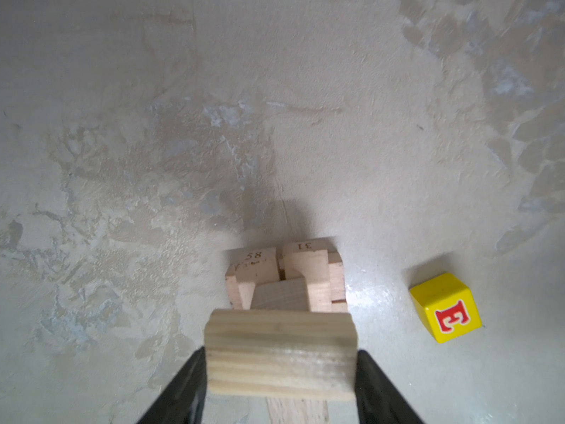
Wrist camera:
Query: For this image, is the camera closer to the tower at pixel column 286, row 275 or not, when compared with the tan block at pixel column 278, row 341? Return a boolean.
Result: False
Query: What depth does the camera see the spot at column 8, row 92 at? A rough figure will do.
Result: Somewhere near 14 cm.
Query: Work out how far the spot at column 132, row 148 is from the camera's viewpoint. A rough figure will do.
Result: Its depth is about 15 cm.
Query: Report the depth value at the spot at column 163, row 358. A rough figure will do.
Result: Approximately 19 cm.
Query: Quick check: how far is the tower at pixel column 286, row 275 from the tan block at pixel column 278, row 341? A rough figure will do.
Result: About 5 cm, straight-line.
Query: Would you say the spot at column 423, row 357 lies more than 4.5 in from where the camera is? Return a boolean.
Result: True
